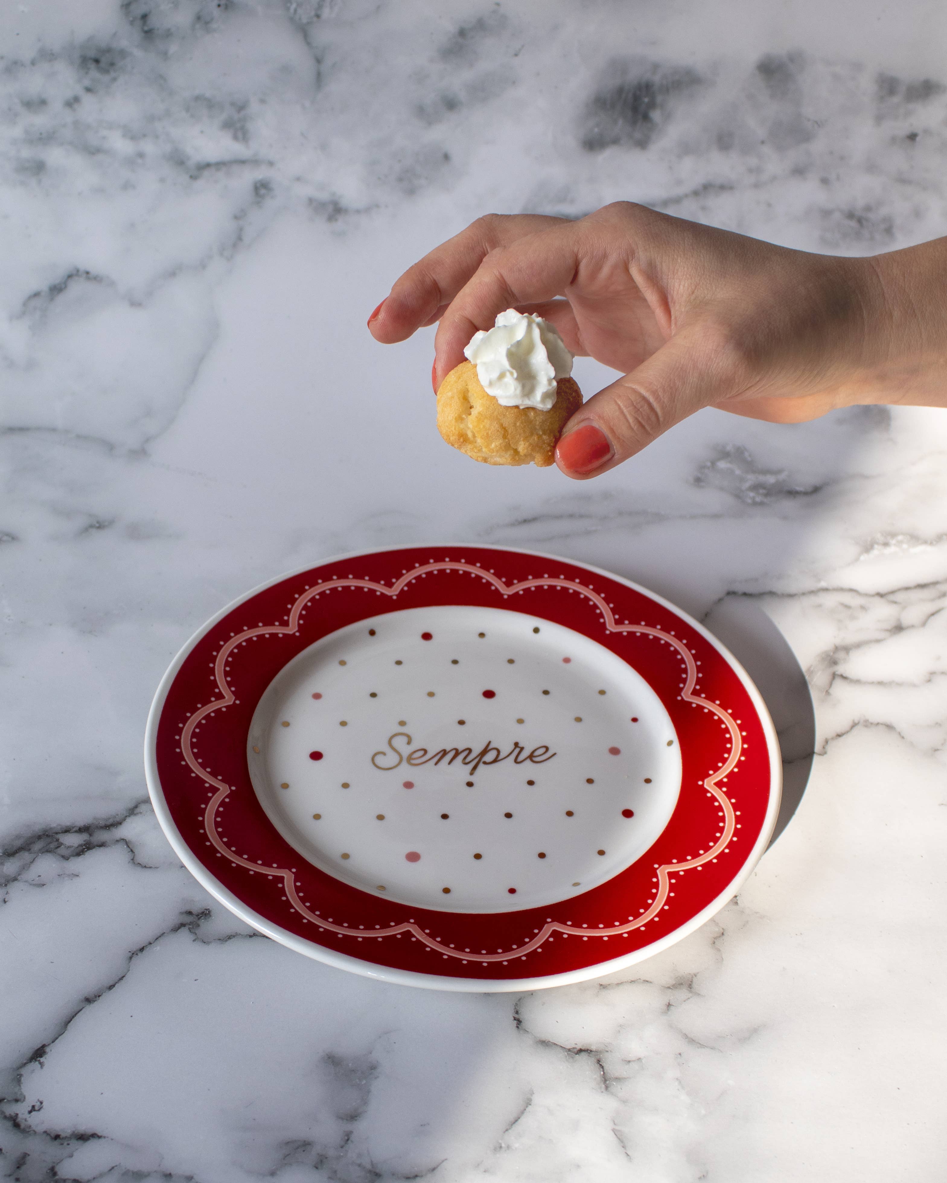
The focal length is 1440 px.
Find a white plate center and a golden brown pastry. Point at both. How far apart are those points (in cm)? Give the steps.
White plate center: at (464, 758), depth ≈ 45.9 cm
Golden brown pastry: at (500, 421), depth ≈ 43.7 cm
Offset in the image plane ≈ 10.5 cm
Depth offset = 45.9 - 43.7 = 2.2 cm
Total distance = √(offset in the image plane² + depth offset²) = √(10.5² + 2.2²) = 10.7 cm
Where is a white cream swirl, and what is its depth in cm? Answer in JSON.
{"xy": [520, 360], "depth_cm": 43.2}
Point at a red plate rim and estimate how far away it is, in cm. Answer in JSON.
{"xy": [661, 870], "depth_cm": 41.6}
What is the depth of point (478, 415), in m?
0.440
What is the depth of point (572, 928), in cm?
40.0
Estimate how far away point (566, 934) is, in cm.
39.8
